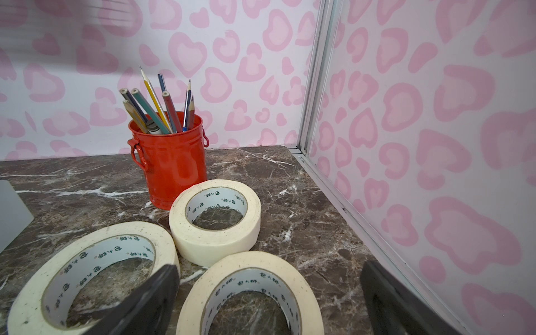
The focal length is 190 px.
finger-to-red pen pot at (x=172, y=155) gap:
8.0 in
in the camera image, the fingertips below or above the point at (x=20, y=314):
above
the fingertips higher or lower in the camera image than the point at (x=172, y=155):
lower
